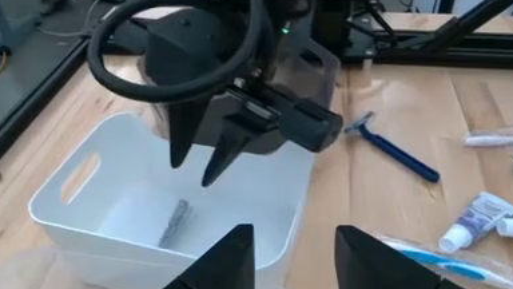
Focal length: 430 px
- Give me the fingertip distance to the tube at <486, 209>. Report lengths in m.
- I estimate 0.350 m.
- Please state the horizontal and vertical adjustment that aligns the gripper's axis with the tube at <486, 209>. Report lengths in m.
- Move 0.200 m to the right and 0.111 m down.
